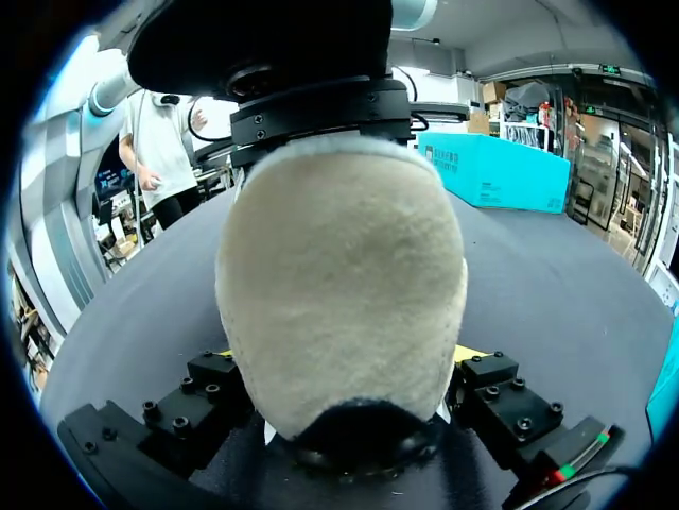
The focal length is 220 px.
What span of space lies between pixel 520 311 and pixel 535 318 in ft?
0.05

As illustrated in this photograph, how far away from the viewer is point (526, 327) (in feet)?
0.43

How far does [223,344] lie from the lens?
0.435ft

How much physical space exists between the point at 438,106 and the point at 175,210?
1243 mm

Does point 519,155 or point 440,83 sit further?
point 440,83

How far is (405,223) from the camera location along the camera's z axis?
4.8 centimetres

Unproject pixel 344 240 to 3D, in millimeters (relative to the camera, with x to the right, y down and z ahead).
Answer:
(-2, -4, 47)

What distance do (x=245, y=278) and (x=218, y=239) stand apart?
305 mm

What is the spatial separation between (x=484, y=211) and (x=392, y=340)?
1.271ft

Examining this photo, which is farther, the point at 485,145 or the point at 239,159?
the point at 485,145

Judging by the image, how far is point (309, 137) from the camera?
84 millimetres

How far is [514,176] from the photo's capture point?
32.9cm

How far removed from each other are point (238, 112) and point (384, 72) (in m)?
0.07

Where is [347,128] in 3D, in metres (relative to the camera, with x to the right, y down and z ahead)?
(-0.003, -0.055, 0.081)

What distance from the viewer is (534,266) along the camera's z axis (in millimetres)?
197

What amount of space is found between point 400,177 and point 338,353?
1.67 inches

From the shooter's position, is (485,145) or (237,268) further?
(485,145)

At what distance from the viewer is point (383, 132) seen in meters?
0.08

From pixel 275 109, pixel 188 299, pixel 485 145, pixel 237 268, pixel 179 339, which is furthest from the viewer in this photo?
pixel 485 145

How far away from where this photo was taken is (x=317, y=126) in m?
0.08

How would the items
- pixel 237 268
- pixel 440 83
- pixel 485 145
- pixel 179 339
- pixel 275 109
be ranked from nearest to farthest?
pixel 237 268
pixel 275 109
pixel 179 339
pixel 485 145
pixel 440 83

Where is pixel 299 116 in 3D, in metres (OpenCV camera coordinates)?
(-0.022, -0.058, 0.074)

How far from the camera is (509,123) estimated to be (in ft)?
8.11
